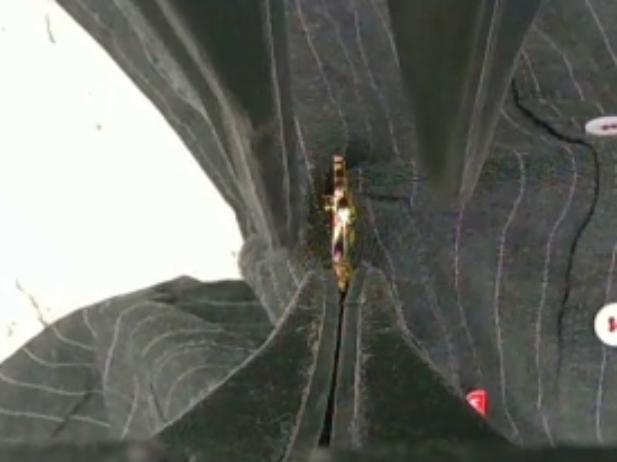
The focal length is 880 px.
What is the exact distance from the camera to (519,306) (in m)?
0.237

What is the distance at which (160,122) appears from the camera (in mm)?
342

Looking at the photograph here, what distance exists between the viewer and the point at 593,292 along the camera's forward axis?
23.9 cm

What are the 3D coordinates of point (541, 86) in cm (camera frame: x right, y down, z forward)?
(7.1, -4.4, 26.0)

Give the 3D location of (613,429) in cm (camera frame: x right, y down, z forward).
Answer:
(8.6, 5.6, 24.4)

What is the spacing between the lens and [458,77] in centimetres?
13.1

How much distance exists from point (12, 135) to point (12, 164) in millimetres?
12

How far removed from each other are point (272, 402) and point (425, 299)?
0.141m

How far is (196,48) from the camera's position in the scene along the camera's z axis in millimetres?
108

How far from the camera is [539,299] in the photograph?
23.8cm

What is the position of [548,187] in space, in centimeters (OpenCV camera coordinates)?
(6.6, -1.2, 23.6)

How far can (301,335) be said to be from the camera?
0.113 meters

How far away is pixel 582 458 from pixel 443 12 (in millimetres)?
104

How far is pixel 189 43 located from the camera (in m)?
0.108

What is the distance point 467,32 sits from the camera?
0.406ft

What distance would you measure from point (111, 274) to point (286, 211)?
0.748 feet
